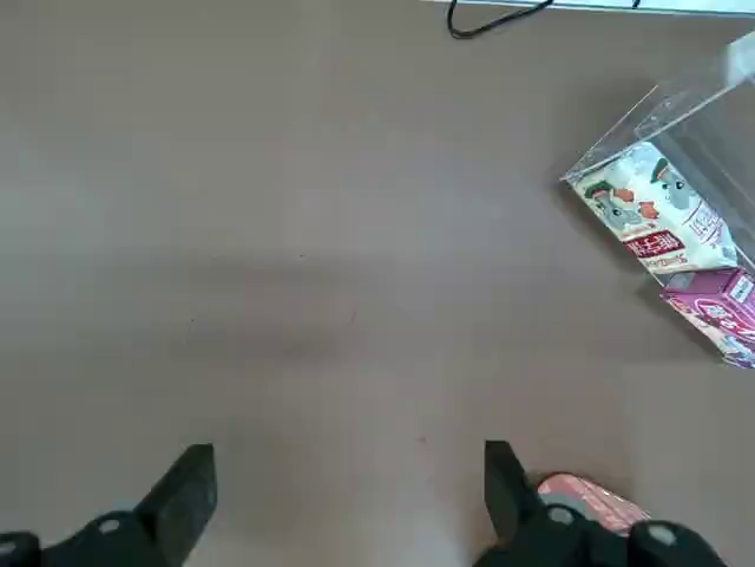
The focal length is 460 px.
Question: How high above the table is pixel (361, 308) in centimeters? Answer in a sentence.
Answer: Relative to the table, the height of pixel (361, 308) is 0.0 centimeters.

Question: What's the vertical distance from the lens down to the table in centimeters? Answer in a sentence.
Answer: The lens's height over the table is 55.5 centimeters.

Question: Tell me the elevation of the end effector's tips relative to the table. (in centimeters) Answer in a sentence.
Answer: The tool tip's height over the table is 40.6 centimeters.

